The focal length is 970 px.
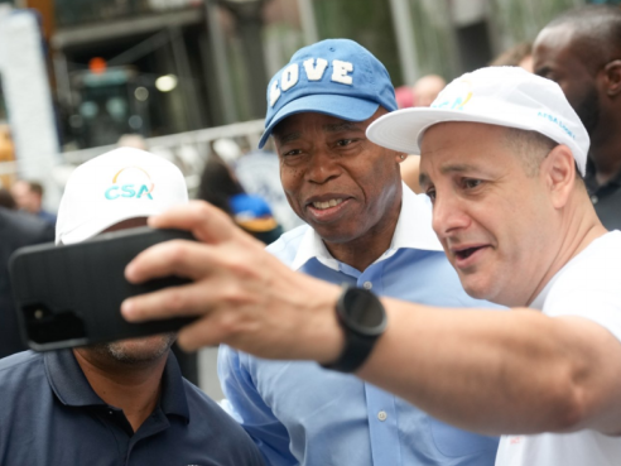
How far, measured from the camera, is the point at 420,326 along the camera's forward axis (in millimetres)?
1289

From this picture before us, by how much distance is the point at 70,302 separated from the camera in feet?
4.01

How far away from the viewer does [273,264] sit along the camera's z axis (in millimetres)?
1216

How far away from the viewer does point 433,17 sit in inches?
786

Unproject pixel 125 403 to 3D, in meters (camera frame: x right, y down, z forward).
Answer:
(-0.43, 0.40, 2.26)

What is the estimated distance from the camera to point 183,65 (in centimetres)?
2560

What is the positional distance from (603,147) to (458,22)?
54.1 ft

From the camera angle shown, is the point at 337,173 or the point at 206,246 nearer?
the point at 206,246

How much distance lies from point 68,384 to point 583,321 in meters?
1.21

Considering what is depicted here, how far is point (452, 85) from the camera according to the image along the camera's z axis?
1.98m

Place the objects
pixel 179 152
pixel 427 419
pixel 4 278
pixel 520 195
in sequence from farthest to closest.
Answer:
pixel 179 152
pixel 4 278
pixel 427 419
pixel 520 195

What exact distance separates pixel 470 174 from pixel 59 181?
416 inches

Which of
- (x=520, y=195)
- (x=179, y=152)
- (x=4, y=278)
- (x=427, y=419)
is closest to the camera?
(x=520, y=195)

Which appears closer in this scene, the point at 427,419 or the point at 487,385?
the point at 487,385

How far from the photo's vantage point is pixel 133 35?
1023 inches

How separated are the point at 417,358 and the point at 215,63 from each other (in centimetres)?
2379

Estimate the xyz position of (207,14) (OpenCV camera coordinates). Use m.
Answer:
(-2.57, -5.46, 24.13)

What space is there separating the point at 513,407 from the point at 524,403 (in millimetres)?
18

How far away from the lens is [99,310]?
1.20m

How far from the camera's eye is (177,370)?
242 cm

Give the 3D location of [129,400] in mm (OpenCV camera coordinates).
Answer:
(-425, 394, 2265)

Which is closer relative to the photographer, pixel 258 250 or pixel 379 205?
pixel 258 250

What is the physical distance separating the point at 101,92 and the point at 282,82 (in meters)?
19.2
